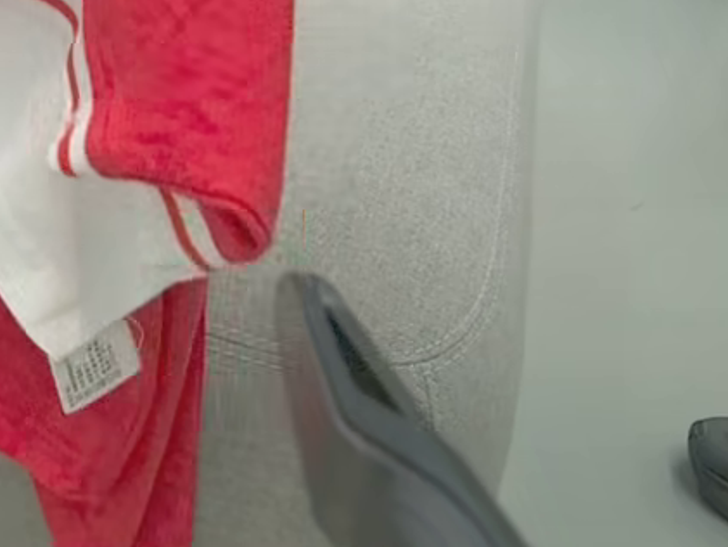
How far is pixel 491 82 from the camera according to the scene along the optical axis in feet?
1.874

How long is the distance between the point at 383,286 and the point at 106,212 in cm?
15.9

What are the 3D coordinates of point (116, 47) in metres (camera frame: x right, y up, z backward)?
(-0.059, 0.057, -0.205)

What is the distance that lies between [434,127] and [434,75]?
6.1 centimetres

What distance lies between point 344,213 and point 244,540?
5.97 inches

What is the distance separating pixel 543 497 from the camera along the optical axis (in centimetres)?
80.9

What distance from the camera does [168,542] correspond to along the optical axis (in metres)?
0.350

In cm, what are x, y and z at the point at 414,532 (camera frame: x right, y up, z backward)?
(0.5, -2.5, -8.7)

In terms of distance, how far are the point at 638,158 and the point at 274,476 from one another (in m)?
1.206

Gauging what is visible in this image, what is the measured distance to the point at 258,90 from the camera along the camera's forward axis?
203 millimetres

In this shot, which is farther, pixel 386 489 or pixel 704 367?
pixel 704 367

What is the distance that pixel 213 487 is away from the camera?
1.169 ft

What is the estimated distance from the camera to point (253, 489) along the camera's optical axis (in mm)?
357

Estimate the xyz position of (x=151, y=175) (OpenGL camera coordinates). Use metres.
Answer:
(-0.049, 0.024, -0.198)

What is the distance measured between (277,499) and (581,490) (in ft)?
1.734

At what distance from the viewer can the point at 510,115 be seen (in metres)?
0.556

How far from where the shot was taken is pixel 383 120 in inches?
18.46

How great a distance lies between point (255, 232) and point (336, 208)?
0.203 m

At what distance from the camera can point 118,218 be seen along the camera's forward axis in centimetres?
24.4
